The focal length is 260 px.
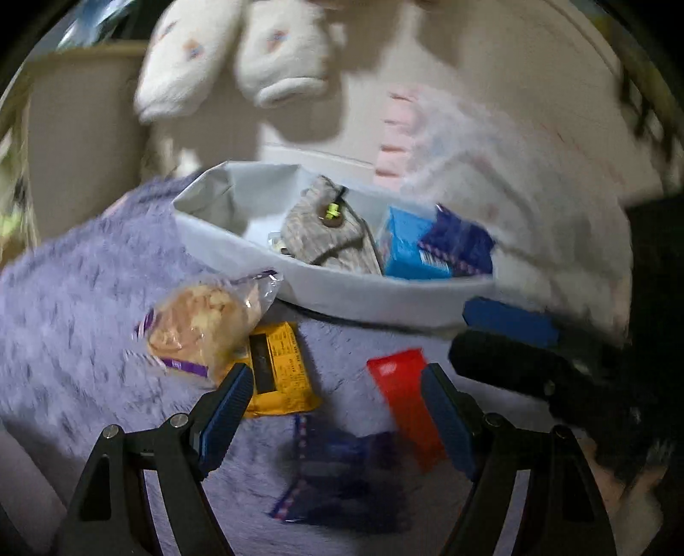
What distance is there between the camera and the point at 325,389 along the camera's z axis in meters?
0.204

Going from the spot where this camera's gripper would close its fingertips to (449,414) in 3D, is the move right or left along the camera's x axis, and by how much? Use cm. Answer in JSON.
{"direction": "right", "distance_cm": 3.8}

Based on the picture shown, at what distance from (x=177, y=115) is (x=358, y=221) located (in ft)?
1.213

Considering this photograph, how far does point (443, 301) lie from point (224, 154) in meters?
0.536

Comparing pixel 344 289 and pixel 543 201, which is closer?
pixel 344 289

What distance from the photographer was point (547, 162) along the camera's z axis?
0.282m

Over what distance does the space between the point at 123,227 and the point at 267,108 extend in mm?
315

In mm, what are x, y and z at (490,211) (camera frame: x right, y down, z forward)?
(224, -126, 331)

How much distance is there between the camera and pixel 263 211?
33.8cm

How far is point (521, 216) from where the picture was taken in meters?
0.316

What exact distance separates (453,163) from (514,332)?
29.7cm

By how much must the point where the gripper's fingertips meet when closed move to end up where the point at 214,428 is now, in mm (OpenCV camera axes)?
(-38, 6, -64)

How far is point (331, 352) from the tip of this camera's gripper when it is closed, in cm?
10.5

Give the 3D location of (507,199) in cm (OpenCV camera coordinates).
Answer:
(24.7, -14.3, 30.9)

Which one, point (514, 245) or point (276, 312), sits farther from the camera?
point (514, 245)

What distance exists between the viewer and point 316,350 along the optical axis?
0.232 meters

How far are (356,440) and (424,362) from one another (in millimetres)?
102

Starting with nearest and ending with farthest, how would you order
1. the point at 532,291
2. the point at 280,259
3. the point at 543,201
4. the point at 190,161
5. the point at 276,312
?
the point at 280,259
the point at 276,312
the point at 543,201
the point at 532,291
the point at 190,161

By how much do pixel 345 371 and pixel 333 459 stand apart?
81 millimetres

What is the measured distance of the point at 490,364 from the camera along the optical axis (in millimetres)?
69

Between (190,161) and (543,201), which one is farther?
(190,161)

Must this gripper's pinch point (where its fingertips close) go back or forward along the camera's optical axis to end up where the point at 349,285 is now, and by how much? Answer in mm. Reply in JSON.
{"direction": "forward", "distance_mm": 64}

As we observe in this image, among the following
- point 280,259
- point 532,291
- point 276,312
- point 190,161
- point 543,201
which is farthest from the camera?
point 190,161

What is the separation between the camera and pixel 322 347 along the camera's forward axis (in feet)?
0.774

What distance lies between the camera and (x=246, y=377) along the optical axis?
3.90 inches

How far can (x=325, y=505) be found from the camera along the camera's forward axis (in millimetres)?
131

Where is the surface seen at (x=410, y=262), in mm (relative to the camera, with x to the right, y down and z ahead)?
(60, -29, 218)
